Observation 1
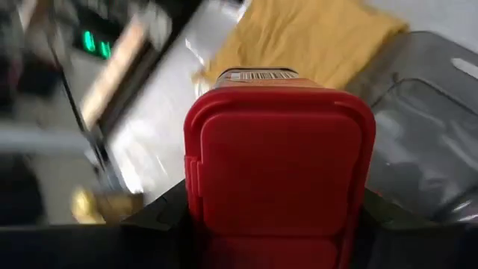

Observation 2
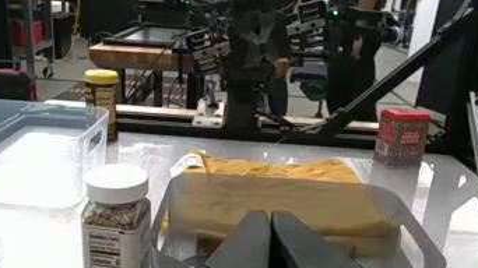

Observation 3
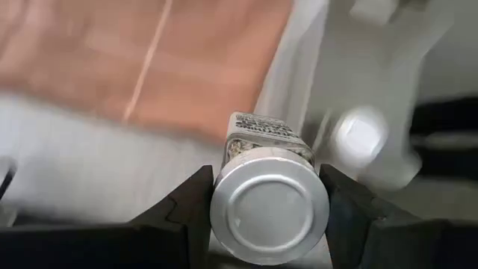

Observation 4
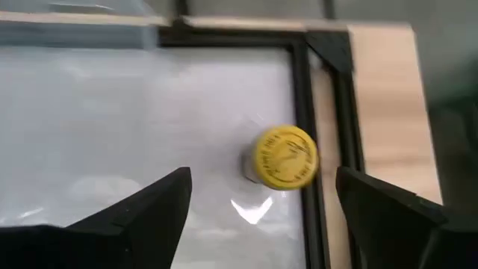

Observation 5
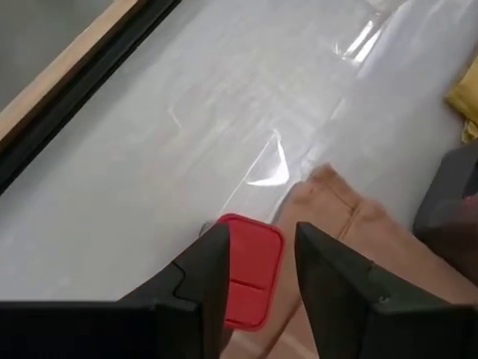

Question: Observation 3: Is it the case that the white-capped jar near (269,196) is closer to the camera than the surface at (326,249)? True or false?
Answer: true

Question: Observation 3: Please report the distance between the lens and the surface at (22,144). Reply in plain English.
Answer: The distance from the camera to the surface at (22,144) is 11.1 inches.

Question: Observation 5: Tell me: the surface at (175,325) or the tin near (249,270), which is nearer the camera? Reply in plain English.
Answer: For the surface at (175,325) versus the tin near (249,270), closer to the camera is the surface at (175,325).

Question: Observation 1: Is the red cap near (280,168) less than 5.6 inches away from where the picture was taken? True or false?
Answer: true

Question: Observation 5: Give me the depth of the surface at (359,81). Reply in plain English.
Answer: The surface at (359,81) is at a depth of 13.5 inches.

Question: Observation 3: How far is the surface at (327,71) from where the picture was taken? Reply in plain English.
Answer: The distance from the camera to the surface at (327,71) is 13.0 inches.

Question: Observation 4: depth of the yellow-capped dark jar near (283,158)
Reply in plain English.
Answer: Seen from the camera, the yellow-capped dark jar near (283,158) lies at a depth of 6.9 inches.

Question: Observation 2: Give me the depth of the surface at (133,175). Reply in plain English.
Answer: The camera's distance to the surface at (133,175) comes out to 12.8 inches.

